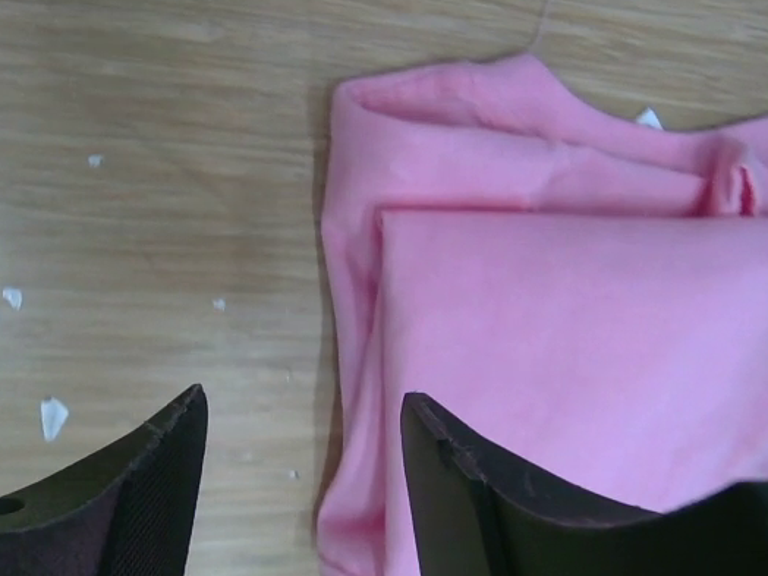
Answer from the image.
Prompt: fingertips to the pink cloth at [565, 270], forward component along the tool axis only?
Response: 55 millimeters.

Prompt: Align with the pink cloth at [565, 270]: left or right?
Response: Right.

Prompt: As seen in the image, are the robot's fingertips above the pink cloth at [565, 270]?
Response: No.

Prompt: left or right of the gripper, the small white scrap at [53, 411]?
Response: Left.

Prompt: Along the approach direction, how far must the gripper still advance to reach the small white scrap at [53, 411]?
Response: 26 millimeters.

